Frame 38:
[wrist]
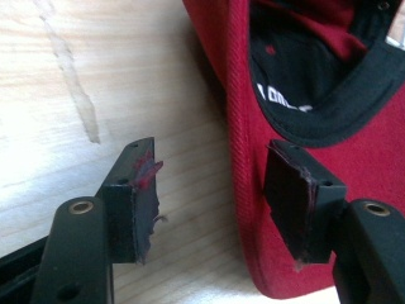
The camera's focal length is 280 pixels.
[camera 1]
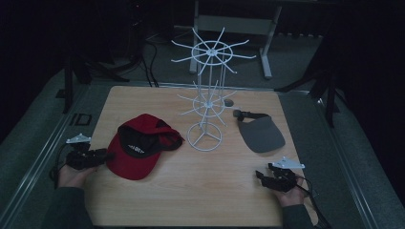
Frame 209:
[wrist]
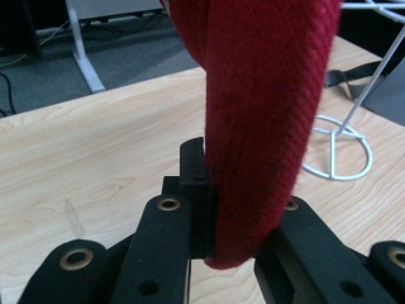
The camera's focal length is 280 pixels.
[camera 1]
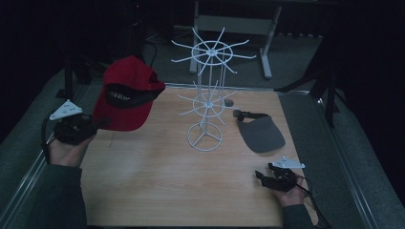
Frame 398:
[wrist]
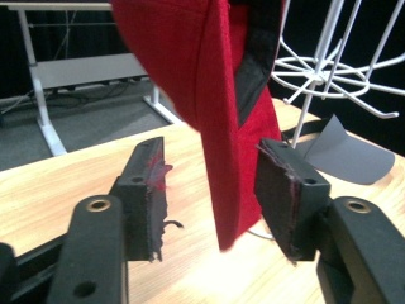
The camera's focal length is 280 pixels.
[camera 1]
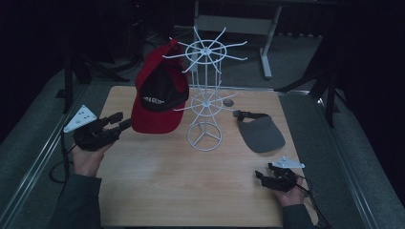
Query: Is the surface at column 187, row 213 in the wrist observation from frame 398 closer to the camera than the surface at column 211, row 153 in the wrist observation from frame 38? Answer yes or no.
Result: No.
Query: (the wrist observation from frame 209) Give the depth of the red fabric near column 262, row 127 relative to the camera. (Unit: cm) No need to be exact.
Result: 6 cm.
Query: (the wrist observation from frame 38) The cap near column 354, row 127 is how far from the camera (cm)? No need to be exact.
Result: 20 cm.
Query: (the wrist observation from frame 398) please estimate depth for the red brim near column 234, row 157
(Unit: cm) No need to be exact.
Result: 11 cm.
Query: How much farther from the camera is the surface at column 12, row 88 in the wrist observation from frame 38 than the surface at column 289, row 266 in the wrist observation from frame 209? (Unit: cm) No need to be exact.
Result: 7 cm.
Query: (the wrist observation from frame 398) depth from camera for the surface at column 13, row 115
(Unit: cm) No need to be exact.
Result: 169 cm.
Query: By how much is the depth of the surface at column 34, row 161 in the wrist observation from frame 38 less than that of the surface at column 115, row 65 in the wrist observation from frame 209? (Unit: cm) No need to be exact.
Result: 152 cm.
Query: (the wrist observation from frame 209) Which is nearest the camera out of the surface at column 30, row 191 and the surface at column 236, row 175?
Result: The surface at column 236, row 175.
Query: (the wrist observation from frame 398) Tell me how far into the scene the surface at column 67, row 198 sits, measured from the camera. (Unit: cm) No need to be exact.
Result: 38 cm.
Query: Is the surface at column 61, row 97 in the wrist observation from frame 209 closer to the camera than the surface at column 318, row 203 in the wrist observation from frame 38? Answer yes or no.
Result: No.
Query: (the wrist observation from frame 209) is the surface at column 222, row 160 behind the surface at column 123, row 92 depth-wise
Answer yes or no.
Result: No.
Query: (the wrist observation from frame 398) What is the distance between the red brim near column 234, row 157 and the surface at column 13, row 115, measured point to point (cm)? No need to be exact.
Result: 202 cm.
